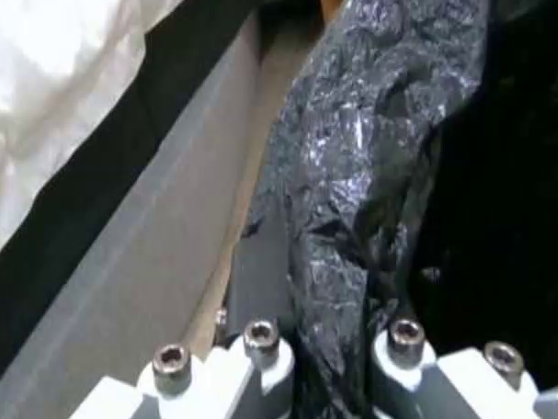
Looking at this photo, what's the depth of pixel (480,21)?
(1) 72 mm (2) 124 mm
Answer: 2
how far away is pixel (374,73) from the camera in this shot
(1) 251 mm (2) 522 mm (3) 120 mm (4) 1087 mm
Answer: 3
depth check: pixel (511,208) beyond pixel (51,264)?
(1) Yes (2) No
Answer: 2
Which is farther away in this picture, pixel (504,25) or pixel (24,265)?
(1) pixel (24,265) (2) pixel (504,25)
Answer: 1
